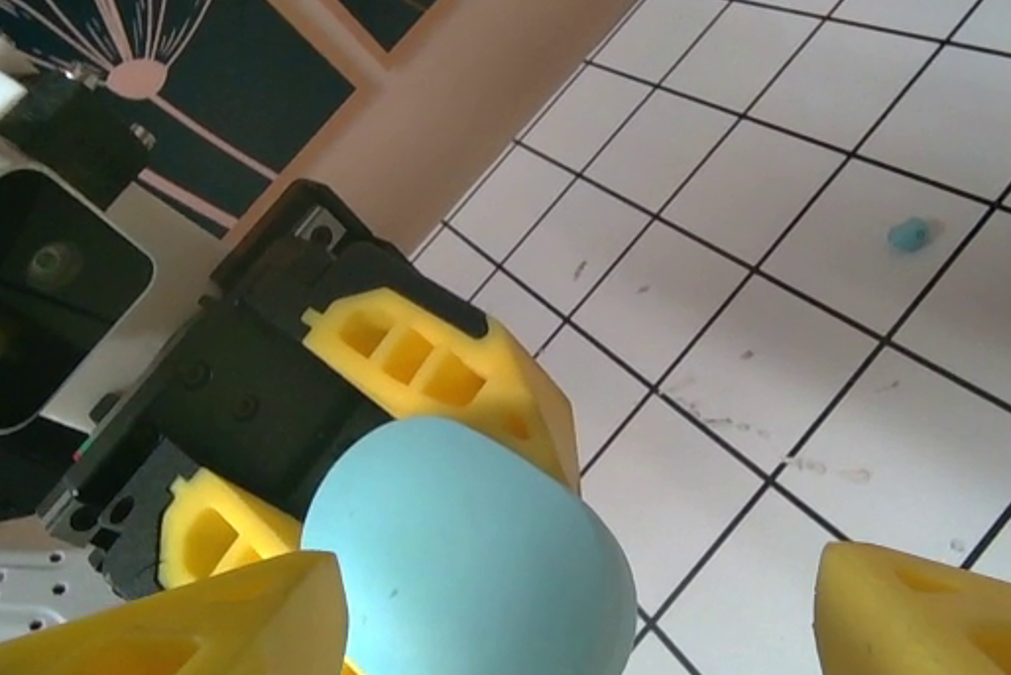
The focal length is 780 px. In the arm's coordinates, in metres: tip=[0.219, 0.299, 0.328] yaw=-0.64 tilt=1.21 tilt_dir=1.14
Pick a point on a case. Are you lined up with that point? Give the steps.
Case: at (465, 579)
Spot straight below the gripper: below the picture
Gap right in the picture ≈ -0.025 m
Gap up in the picture ≈ 0.008 m
Picture right, in the arm's axes = (cos(yaw), sin(yaw)) = (cos(-0.64), sin(-0.64)) = (0.802, -0.597)
Picture up, in the arm's axes = (-sin(yaw), cos(yaw)) = (0.597, 0.802)
Move = gap right × picture right + gap up × picture up = -0.025 × (0.802, -0.597) + 0.008 × (0.597, 0.802) = (-0.015, 0.021) m
Goal = tip + move = (0.219, 0.299) + (-0.015, 0.021) = (0.204, 0.320) m
Distance to move = √((-0.015)² + 0.021²) = 0.026 m
Lined up (within 0.02 m)? 0.026 ≥ 0.02, so no
